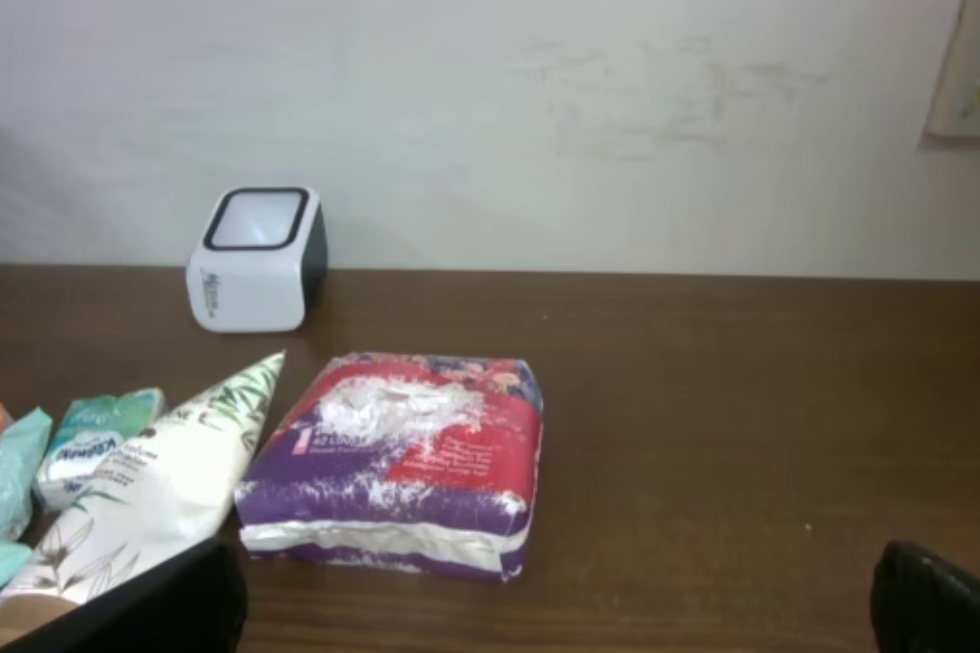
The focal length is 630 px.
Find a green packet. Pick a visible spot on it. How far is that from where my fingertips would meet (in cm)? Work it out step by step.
Where the fingertips would meet: at (549, 573), depth ≈ 9.5 cm
Green packet: at (104, 420), depth ≈ 35.5 cm
Ahead = object depth - fingertip depth = 35.5 - 9.5 = 26.0 cm
Right of the fingertips ≈ -25.6 cm
Down from the fingertips ≈ 0.9 cm
Total distance = sqrt(ahead^2 + right^2 + down^2) = sqrt(26.0^2 + (-25.6)^2 + 0.9^2) = 36.5 cm
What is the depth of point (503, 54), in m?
0.538
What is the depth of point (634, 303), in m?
0.575
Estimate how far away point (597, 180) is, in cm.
59.1
